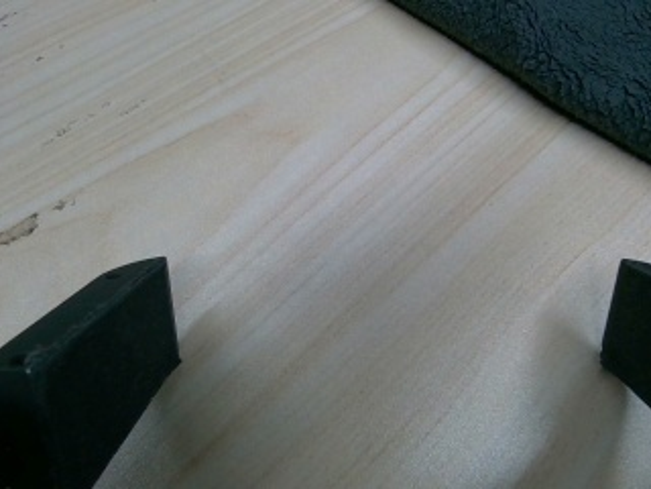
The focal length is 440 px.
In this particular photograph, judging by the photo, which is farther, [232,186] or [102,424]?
[232,186]

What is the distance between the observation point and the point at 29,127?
12.9 centimetres

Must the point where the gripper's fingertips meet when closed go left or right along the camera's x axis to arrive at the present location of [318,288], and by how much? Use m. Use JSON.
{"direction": "left", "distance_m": 0.018}

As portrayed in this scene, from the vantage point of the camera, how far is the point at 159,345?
0.079 m

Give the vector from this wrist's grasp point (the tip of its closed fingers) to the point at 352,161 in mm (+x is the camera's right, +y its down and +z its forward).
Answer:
(-9, -29, 6)

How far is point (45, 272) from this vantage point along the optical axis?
10.7 centimetres

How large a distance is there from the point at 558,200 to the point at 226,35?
4.44 inches

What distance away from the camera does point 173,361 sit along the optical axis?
0.306 ft

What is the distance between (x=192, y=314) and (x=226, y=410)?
0.90 inches

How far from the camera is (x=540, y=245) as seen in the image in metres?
0.104

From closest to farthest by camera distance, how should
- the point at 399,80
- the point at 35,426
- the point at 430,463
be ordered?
the point at 35,426 → the point at 430,463 → the point at 399,80

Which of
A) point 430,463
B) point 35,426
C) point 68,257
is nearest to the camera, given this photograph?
point 35,426

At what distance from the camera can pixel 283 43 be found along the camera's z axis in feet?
0.461

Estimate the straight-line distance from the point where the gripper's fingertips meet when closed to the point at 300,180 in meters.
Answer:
0.033

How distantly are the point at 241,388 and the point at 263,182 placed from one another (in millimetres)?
52

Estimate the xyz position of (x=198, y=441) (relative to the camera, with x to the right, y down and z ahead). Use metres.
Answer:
(-0.025, 0.039, 0.088)

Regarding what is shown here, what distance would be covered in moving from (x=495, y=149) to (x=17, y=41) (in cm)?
15.4

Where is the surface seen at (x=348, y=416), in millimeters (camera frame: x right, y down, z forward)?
(5, 35, 89)

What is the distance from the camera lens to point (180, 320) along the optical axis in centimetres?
10.0

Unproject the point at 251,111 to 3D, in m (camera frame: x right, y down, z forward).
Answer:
(-0.021, -0.038, 0.128)

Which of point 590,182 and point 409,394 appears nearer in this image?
point 409,394

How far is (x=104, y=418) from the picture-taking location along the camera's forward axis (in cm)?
6.5

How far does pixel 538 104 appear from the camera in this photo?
12.5 centimetres

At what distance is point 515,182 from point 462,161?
0.048ft

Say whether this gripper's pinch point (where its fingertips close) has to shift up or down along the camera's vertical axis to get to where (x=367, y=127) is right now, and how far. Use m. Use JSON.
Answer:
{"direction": "up", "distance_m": 0.039}

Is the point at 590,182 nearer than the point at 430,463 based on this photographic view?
No

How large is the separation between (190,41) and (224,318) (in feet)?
0.311
